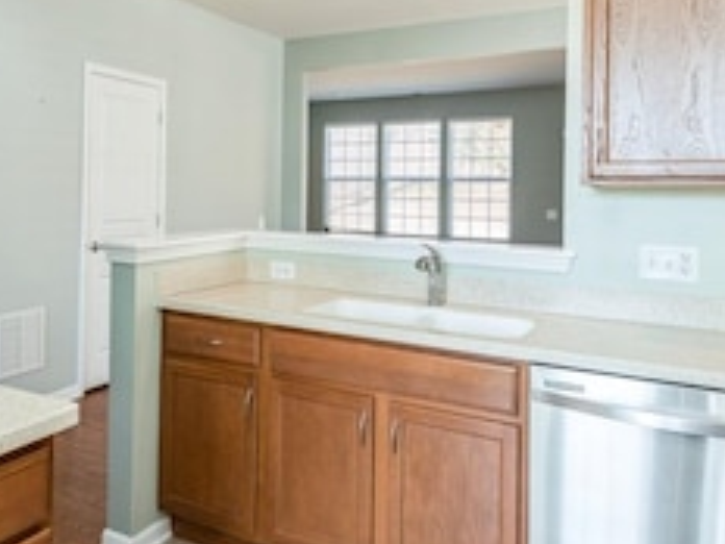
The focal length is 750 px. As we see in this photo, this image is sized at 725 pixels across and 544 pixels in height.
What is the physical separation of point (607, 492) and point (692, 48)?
1.22m

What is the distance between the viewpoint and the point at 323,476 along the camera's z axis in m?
2.49

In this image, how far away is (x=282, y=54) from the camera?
20.9 feet

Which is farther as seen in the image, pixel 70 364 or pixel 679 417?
pixel 70 364

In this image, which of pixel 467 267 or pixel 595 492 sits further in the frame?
pixel 467 267

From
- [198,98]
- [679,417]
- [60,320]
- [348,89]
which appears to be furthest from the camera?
[348,89]

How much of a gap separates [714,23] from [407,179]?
23.1 ft

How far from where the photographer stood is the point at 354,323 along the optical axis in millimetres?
2380

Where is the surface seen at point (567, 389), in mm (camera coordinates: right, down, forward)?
(506, 293, 2156)

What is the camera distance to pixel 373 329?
235 centimetres

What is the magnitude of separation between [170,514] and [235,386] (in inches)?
23.9

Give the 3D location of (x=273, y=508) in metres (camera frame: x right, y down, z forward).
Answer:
(-0.33, 0.77, 2.57)

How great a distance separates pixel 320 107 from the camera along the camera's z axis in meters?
9.40

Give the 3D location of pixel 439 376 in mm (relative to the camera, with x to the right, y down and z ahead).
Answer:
(190, 289, 2292)

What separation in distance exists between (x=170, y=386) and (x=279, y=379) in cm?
47

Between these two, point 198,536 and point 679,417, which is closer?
point 679,417

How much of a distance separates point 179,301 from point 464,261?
3.39ft

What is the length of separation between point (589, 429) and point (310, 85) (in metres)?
5.91

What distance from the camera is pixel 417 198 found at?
9.20m

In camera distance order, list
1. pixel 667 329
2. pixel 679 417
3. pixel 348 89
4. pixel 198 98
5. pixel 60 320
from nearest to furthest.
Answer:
pixel 679 417 < pixel 667 329 < pixel 60 320 < pixel 198 98 < pixel 348 89

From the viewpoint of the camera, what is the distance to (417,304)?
9.43 ft

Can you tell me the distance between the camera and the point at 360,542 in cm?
247

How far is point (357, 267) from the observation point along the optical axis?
298cm
